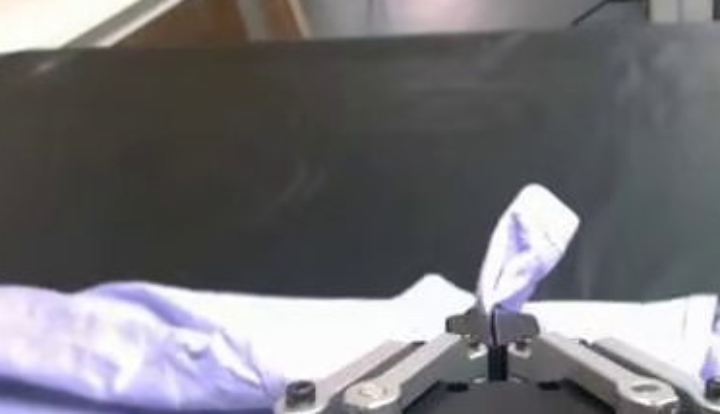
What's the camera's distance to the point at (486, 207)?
Around 39.7 centimetres.
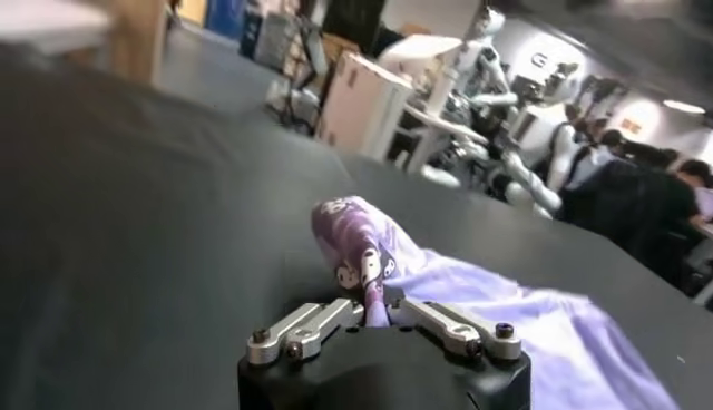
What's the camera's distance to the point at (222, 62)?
Around 479.3 centimetres.
